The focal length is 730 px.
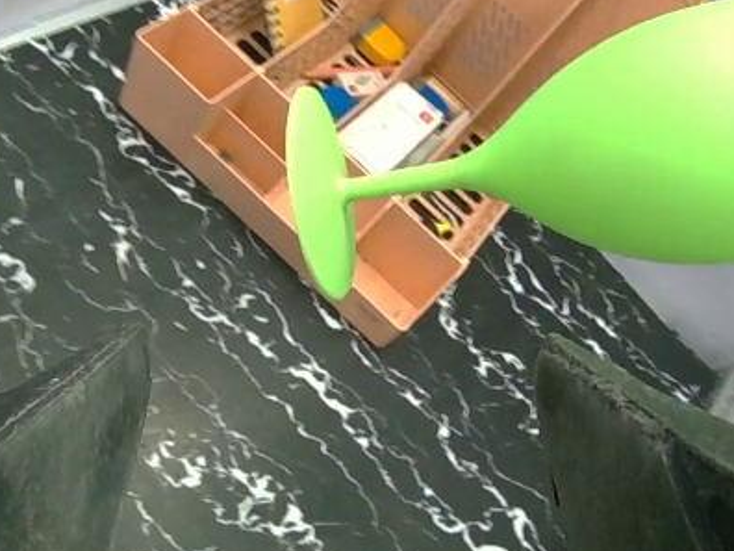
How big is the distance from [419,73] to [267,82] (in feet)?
0.821

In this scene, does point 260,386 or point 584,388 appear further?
point 260,386

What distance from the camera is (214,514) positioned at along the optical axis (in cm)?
52.5

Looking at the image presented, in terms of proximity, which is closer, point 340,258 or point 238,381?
point 340,258

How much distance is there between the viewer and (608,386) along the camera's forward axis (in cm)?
10.9

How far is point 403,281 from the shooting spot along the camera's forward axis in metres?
0.676

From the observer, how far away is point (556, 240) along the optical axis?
82.5 centimetres

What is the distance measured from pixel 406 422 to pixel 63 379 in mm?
540

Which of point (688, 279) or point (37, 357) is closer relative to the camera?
point (37, 357)

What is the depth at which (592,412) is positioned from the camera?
11.2 centimetres

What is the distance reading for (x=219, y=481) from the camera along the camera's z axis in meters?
0.537

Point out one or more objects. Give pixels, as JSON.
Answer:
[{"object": "green glass", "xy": [731, 119]}]

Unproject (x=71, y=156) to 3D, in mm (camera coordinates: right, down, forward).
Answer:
(-248, -100, 599)

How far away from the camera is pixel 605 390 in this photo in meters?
0.108

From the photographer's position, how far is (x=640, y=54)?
20.6cm

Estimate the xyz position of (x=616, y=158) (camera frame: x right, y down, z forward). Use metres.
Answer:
(0.071, -0.033, 0.207)

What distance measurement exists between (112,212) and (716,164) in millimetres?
501

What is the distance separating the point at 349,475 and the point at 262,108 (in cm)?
32.1
